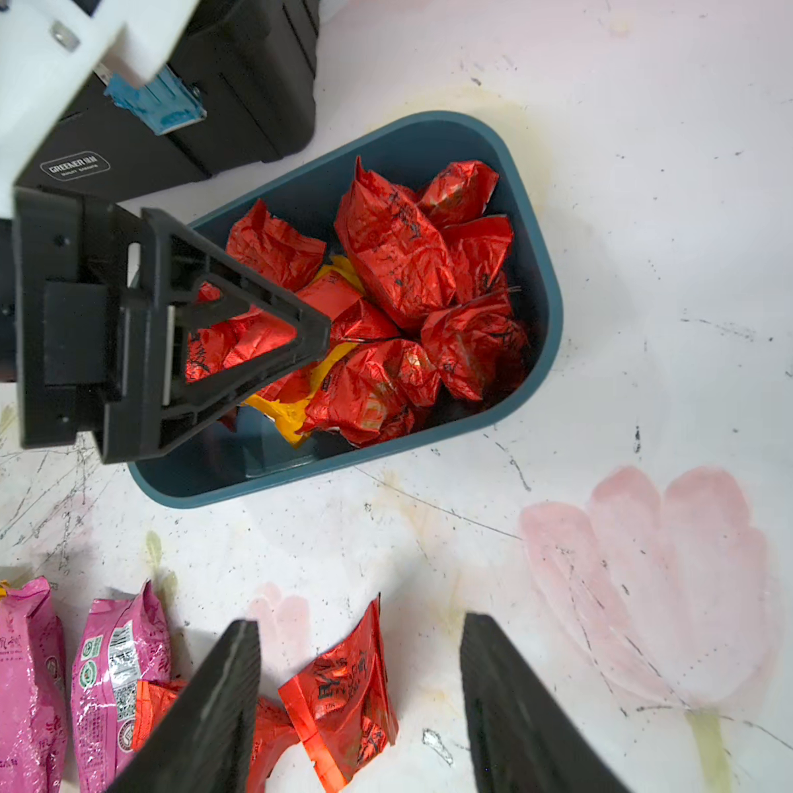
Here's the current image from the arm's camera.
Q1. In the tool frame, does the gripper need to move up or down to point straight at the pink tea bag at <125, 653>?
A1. Go down.

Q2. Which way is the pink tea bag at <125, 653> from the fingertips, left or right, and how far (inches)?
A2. Just about 5.6 in left.

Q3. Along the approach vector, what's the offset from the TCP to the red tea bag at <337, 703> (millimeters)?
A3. 74 mm forward.

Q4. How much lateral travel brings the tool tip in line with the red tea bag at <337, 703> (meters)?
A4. From here, 0.010 m left.

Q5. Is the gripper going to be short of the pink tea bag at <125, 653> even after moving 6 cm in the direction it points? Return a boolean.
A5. true

